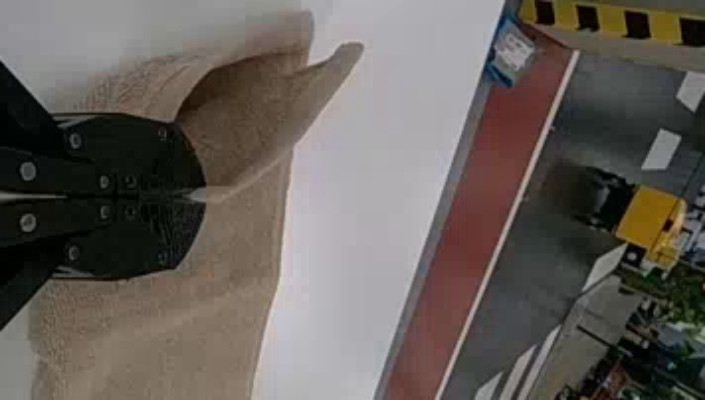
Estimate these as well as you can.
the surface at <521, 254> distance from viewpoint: 3553 mm
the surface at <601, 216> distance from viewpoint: 4332 mm
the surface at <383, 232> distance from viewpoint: 444 mm
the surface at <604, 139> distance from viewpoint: 3930 mm
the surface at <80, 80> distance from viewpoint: 213 mm
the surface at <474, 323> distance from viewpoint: 3436 mm
